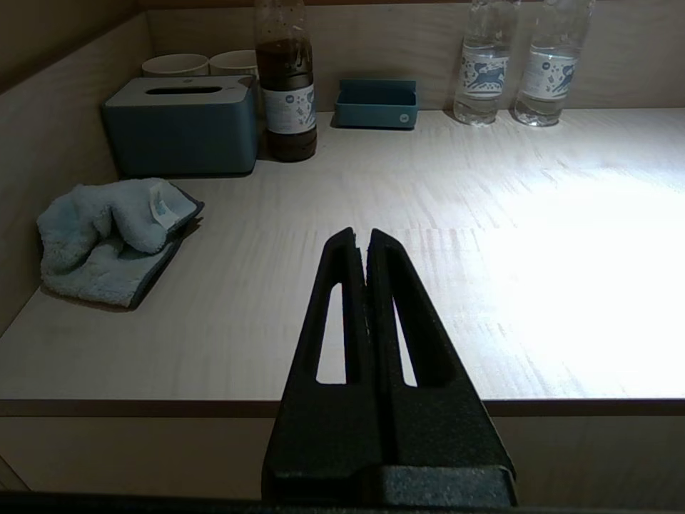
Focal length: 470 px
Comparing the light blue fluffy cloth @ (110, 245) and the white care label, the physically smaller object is the white care label.
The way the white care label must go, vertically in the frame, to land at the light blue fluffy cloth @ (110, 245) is down.
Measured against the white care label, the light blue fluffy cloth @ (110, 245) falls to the left in the image.
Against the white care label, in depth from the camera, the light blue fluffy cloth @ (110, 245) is closer.
